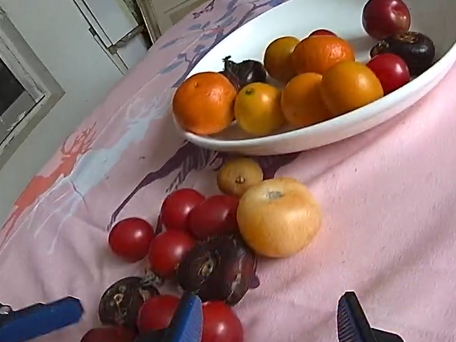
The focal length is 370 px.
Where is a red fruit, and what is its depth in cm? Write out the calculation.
Pixel: (166, 253)
Edges: (154, 270), (181, 230)
Span in the image = √((181 − 154)² + (270 − 230)²) = 48 px
Real span ≈ 2.8 cm
Distance from the camera = focal length × real span / span in the image = 370 × 2.8 / 48 = 21.6 cm
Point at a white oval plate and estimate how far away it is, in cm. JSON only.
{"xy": [440, 14], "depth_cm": 25.1}
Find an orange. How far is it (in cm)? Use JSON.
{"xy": [202, 106], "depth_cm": 24.5}
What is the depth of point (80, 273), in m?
0.269
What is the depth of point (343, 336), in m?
0.111
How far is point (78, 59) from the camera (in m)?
1.290
